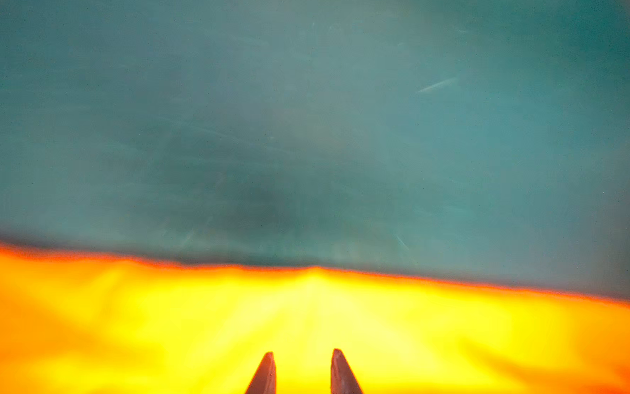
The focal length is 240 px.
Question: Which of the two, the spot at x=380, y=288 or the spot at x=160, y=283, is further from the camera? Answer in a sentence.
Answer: Comparing the spot at x=160, y=283 and the spot at x=380, y=288, the more distant object is the spot at x=380, y=288.

